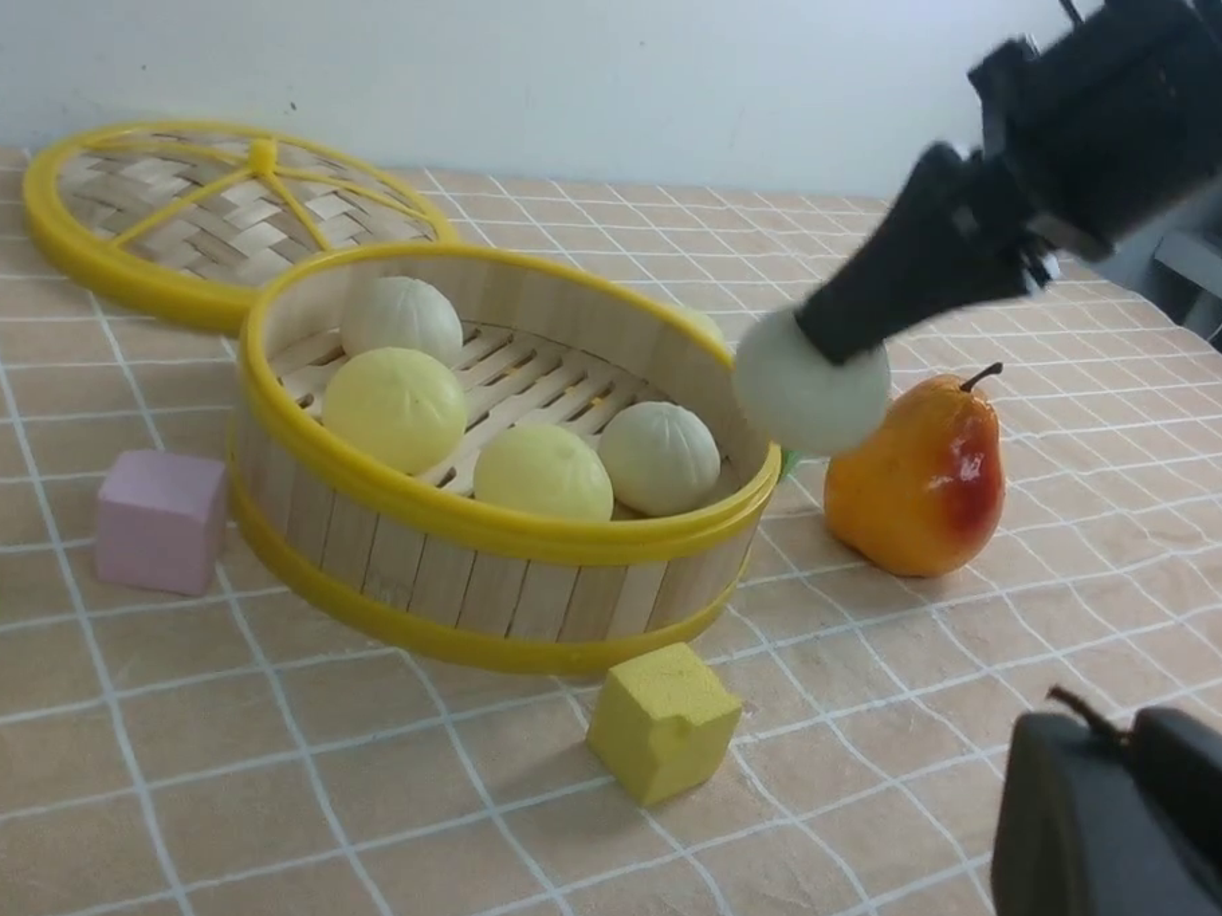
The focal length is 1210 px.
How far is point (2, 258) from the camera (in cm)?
57.0
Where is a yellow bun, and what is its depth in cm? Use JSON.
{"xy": [393, 407], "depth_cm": 46.0}
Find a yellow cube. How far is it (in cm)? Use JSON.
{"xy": [667, 712], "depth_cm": 39.2}
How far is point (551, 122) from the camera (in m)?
0.85
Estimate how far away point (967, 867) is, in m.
0.42
